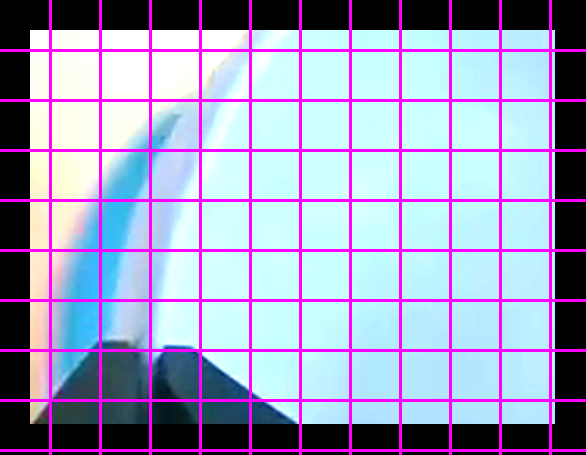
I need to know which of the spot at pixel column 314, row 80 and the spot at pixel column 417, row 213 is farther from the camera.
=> Probably the spot at pixel column 417, row 213.
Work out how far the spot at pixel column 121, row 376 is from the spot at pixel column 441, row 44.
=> 7.7 cm or so.
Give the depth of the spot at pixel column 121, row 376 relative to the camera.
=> Approximately 9.2 cm.
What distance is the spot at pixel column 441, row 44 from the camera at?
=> About 14.2 cm from the camera.
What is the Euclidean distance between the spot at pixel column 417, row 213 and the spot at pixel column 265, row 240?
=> The distance is about 3.0 cm.
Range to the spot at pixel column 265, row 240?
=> Maybe 13.5 cm.
